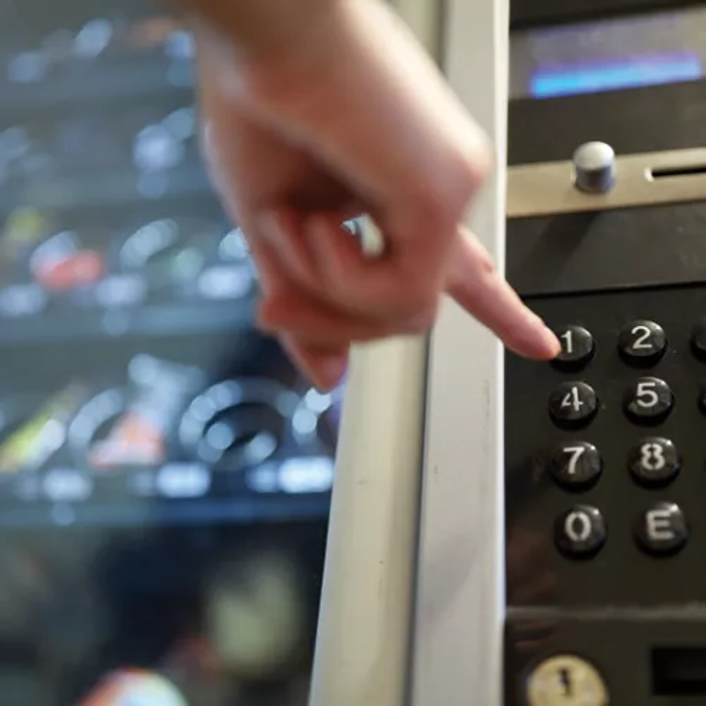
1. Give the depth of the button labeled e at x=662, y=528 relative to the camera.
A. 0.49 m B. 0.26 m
A
